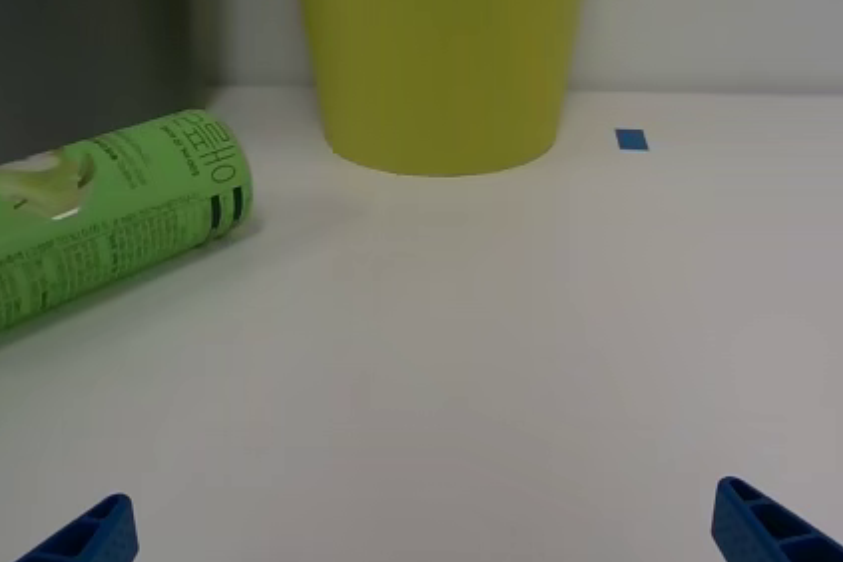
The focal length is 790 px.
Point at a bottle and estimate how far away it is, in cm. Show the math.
Location: (14, 244)
Edges: (56, 150), (109, 282)
Size in pixels = √((109 − 56)² + (282 − 150)²) = 142 px
Real size ≈ 6.1 cm
Distance from the camera = focal length × real size / size in pixels = 790 × 6.1 / 142 = 33.9 cm
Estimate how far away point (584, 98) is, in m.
0.59
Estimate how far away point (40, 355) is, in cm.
31.9
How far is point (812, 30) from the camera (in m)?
0.58
